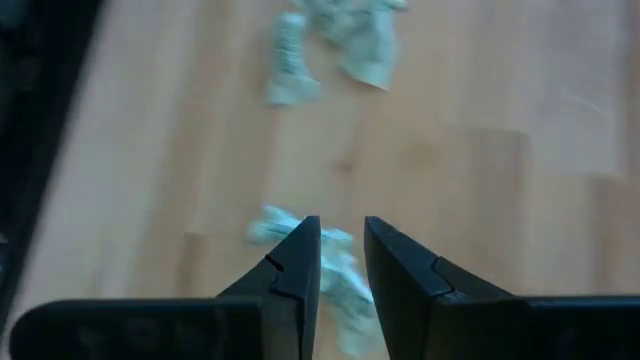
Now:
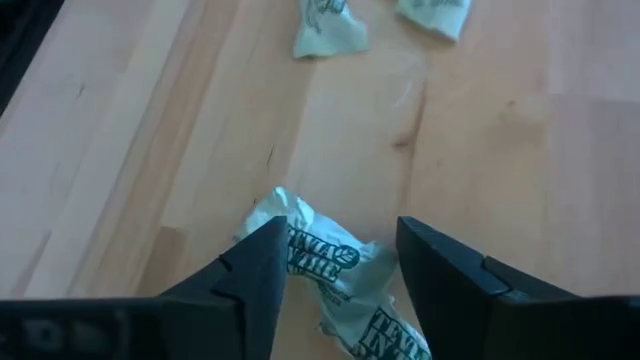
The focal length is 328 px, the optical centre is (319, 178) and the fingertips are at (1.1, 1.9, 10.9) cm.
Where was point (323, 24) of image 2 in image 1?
[286, 82]
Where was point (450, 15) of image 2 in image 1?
[376, 69]
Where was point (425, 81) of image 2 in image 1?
[359, 119]
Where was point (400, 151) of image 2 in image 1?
[343, 172]
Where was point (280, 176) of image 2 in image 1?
[263, 194]
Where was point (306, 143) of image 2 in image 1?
[278, 169]
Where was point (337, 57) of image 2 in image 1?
[297, 104]
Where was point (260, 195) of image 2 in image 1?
[253, 209]
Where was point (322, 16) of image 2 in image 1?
[284, 76]
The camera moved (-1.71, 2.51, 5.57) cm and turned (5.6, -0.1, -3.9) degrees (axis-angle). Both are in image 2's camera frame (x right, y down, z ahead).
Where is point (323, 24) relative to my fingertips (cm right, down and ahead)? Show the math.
In image 1: (286, 82)
Lens distortion: small
Corrected for the turn = (286, 82) rotated by (-5.6, 0.1, 3.9) degrees = (293, 114)
Shift in y = 114 − 24 = 90 px
Pixels from centre = 114 − 178 = -64 px
Depth = (focal length × move down − pixels from centre × move ahead) / shift = (328 × 2.51 − (-64) × 5.57) / 90 = (823.28 − (-356.48)) / 90 = 1179.76 / 90 = 13.1 cm
Right of the camera = (x − centre x) × depth / focal length = (323 − 319) × 13.1 / 328 = 0.2 cm
Down from the camera = (y − centre y) × depth / focal length = (24 − 178) × 13.1 / 328 = -6.2 cm
From the fingertips = (right, down, depth) − fingertips = (0.2, -6.2, 13.1) − (1.1, 1.9, 10.9) = (-0.9, -8.1, 2.2) cm
Is that point where the fingertips would close? no
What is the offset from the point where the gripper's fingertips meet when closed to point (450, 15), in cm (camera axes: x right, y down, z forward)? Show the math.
In image 1: (376, 69)
Lens distortion: small
Corrected for the turn = (376, 69) rotated by (-5.6, 0.1, 3.9) degrees = (381, 108)
Shift in y = 108 − 15 = 93 px
Pixels from centre = 108 − 178 = -70 px
Depth = (focal length × move down − pixels from centre × move ahead) / shift = (328 × 2.51 − (-70) × 5.57) / 93 = (823.28 − (-389.9)) / 93 = 1213.18 / 93 = 13.0 cm
Right of the camera = (x − centre x) × depth / focal length = (450 − 319) × 13.0 / 328 = 5.2 cm
Down from the camera = (y − centre y) × depth / focal length = (15 − 178) × 13.0 / 328 = -6.5 cm
From the fingertips = (right, down, depth) − fingertips = (5.2, -6.5, 13.0) − (1.1, 1.9, 10.9) = (4.1, -8.4, 2.1) cm
Is that point where the fingertips would close? no
